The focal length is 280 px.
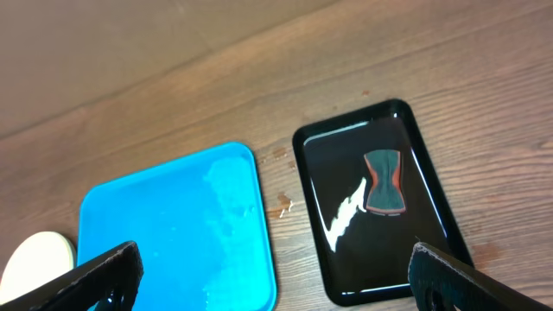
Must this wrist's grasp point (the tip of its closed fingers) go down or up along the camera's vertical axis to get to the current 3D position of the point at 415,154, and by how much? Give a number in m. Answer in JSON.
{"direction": "up", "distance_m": 0.035}

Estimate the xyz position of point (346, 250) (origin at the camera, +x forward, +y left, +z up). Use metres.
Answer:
(0.414, -0.108, -0.143)

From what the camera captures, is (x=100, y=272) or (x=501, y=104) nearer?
(x=100, y=272)

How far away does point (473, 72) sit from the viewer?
43.3 cm

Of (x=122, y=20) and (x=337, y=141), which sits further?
(x=122, y=20)

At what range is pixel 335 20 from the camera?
544 millimetres

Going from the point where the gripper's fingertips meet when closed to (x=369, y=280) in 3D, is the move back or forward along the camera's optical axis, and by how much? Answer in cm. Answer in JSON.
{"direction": "forward", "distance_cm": 30.0}

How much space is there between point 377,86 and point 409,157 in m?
0.135

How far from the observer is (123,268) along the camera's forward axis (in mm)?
84

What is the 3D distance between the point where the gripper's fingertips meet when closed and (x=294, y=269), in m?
0.371

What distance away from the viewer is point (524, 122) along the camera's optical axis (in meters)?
0.391

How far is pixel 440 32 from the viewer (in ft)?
1.535

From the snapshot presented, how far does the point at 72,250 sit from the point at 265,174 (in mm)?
449

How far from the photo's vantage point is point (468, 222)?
1.241 ft

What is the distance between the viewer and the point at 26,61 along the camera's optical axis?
0.580 m

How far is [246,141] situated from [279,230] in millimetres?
176

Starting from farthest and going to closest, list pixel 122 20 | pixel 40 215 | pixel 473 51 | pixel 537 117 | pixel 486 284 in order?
pixel 40 215
pixel 122 20
pixel 473 51
pixel 537 117
pixel 486 284

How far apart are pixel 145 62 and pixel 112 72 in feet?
0.283

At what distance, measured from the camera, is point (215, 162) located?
537 mm

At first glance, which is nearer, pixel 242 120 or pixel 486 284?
pixel 486 284

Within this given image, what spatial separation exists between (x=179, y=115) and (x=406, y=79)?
0.450 m

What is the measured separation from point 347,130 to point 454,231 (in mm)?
210

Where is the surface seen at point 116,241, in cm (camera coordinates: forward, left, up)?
(56.2, 31.8, -17.6)

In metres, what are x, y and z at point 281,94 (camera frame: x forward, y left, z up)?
(0.536, -0.014, 0.114)

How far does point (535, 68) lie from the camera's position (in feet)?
1.333

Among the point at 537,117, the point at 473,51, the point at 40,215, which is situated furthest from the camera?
the point at 40,215

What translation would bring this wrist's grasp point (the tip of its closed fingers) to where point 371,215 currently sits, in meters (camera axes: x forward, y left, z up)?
(0.323, -0.145, -0.057)
